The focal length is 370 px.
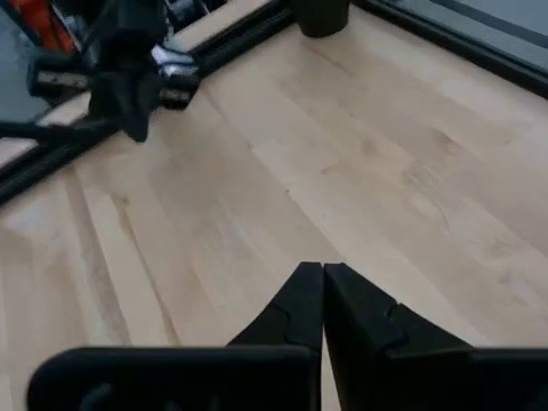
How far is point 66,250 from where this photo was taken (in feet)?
1.675

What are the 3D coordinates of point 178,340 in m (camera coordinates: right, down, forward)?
(-0.099, 0.141, 0.385)

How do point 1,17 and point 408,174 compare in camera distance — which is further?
point 1,17

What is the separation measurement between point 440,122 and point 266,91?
0.873 feet

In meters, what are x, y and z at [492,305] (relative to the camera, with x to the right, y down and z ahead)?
(0.190, 0.087, 0.312)

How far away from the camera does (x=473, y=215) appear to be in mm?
363

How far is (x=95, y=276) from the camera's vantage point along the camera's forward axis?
1.539ft

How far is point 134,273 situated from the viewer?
1.489ft

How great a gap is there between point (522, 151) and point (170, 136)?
1.571 ft

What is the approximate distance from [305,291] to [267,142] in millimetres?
447

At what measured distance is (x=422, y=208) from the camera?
38.5cm

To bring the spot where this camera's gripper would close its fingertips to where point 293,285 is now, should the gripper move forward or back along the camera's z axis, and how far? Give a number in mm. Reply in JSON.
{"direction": "back", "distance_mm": 25}

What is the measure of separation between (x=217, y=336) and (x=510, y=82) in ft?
1.500

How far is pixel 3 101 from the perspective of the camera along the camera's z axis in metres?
2.563

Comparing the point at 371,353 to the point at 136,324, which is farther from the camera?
the point at 136,324

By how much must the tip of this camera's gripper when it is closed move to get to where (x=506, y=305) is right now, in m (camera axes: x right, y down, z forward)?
(0.186, 0.067, 0.199)

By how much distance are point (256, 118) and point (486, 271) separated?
1.200 ft

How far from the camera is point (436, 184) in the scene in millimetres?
396

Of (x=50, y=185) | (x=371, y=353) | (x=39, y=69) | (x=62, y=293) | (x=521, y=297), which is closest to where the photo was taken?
(x=371, y=353)

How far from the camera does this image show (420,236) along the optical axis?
1.205 ft

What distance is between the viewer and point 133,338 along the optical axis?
0.403m

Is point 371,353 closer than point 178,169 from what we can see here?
Yes

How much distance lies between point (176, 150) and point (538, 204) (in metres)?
0.466

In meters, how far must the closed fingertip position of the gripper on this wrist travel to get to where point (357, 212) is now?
0.307

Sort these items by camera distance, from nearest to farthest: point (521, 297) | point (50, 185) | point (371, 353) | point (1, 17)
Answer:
point (371, 353) < point (521, 297) < point (50, 185) < point (1, 17)

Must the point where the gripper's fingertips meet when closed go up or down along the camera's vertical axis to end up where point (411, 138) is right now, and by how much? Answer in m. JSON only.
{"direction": "up", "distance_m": 0.100}

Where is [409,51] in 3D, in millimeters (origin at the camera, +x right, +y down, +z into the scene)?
(199, -225, 533)
